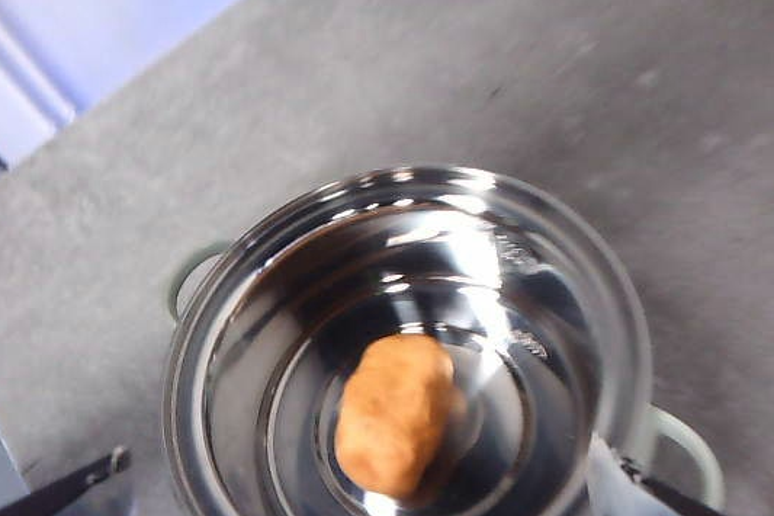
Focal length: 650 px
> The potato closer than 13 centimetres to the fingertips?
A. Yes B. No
B.
